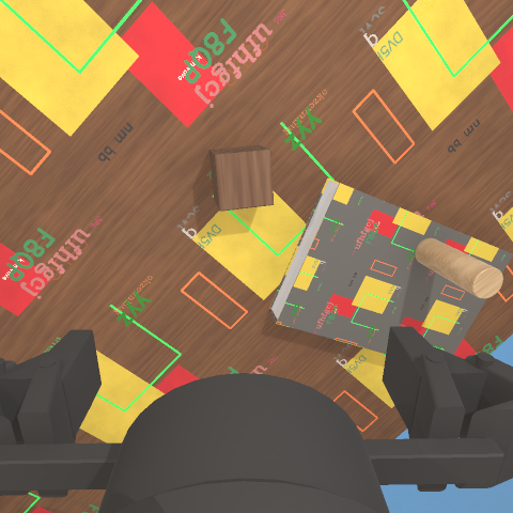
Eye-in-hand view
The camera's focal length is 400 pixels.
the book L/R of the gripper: right
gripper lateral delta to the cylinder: right: 0.180 m
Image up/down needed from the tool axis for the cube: up
